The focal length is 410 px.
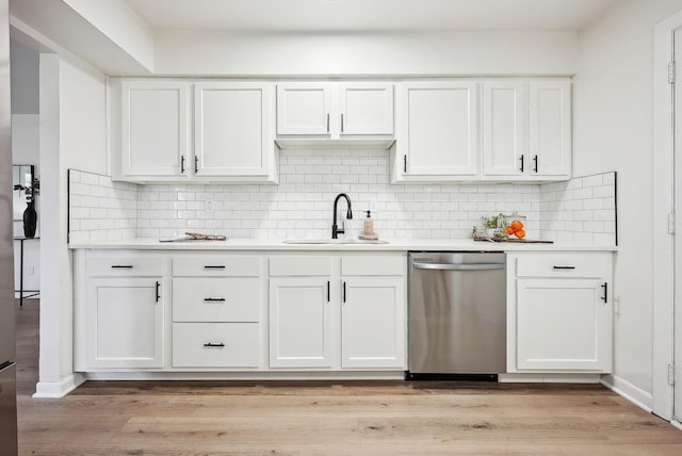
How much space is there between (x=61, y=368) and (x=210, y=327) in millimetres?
907

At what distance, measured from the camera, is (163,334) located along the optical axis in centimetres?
268

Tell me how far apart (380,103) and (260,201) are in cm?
124

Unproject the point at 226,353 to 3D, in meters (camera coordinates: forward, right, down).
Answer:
(2.68, -0.74, 0.81)

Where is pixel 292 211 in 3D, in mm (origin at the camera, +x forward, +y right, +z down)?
(3402, -399, -136)

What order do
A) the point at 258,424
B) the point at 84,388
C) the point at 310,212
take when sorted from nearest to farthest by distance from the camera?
the point at 258,424
the point at 84,388
the point at 310,212

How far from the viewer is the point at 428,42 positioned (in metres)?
2.96

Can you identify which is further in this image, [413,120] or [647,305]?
[413,120]

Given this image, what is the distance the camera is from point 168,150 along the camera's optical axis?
302 cm

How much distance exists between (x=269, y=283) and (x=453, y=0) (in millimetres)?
2129

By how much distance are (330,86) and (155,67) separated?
1264mm

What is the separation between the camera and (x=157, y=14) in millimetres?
2725

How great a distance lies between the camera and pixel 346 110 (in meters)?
2.98

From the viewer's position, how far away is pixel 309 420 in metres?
2.21

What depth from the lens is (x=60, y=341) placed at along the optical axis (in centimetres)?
255

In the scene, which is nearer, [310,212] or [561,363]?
[561,363]

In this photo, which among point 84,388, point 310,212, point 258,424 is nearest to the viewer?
point 258,424

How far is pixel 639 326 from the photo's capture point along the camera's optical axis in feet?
7.89

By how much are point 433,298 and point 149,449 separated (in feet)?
5.74

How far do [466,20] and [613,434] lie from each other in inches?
103

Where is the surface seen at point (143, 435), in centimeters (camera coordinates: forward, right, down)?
(206, -99, 103)

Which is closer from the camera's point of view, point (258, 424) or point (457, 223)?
point (258, 424)

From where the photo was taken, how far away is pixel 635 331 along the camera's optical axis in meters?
2.43
